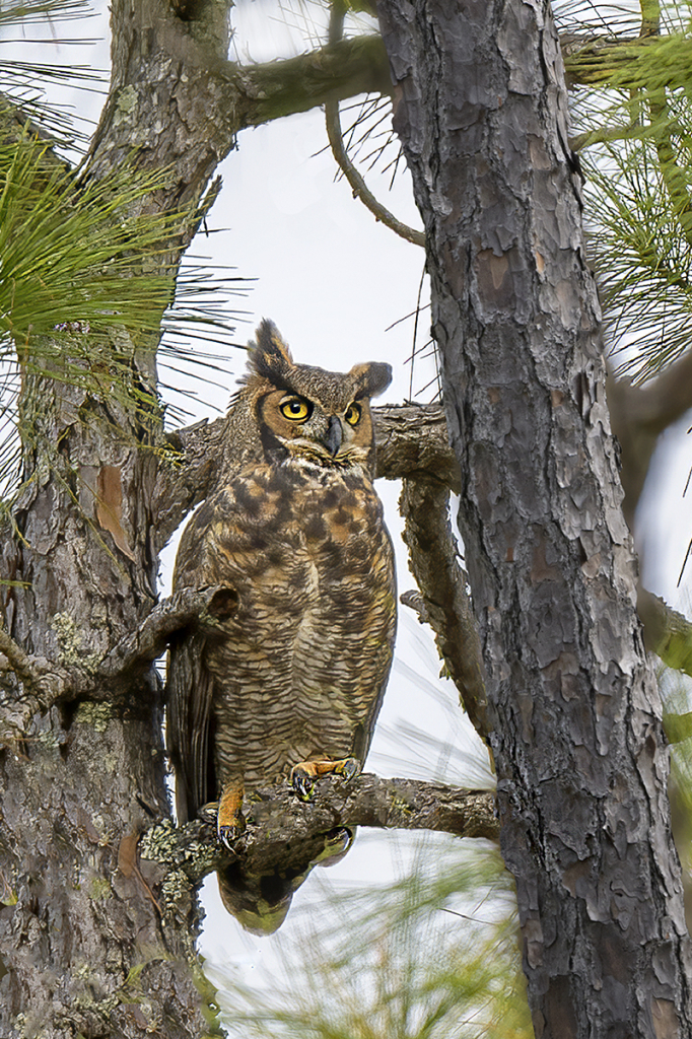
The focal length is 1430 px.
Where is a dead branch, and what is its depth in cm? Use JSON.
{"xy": [444, 590], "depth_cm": 143.8}
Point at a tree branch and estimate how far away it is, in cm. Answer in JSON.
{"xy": [318, 817], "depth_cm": 117.7}
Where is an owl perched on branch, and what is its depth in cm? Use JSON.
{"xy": [284, 608], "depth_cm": 126.4}
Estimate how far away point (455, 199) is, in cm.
101.6
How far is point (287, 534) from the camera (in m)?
1.264
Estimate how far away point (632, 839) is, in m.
0.939
